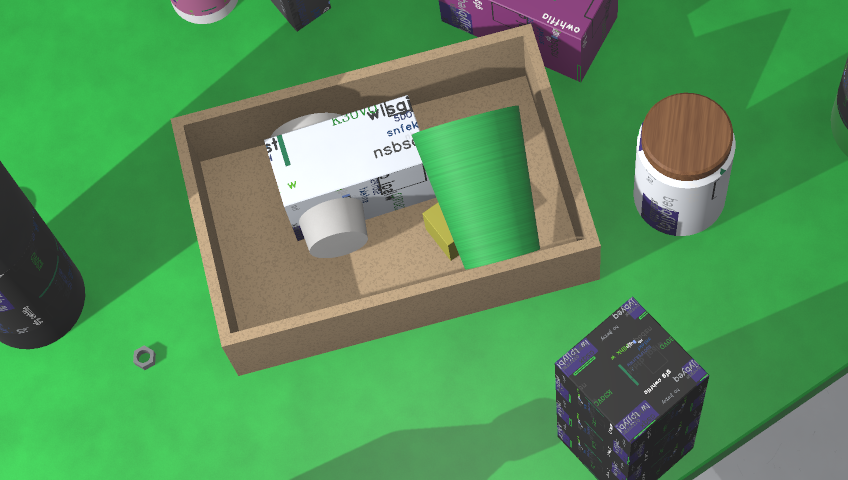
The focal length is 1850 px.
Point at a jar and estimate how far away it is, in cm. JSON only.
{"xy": [683, 164], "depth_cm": 138.1}
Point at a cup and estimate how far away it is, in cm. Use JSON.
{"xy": [482, 185], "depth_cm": 139.0}
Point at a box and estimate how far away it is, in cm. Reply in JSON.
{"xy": [629, 397], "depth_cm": 124.9}
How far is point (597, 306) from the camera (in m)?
1.476
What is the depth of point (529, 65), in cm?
150.0
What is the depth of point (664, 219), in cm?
146.2
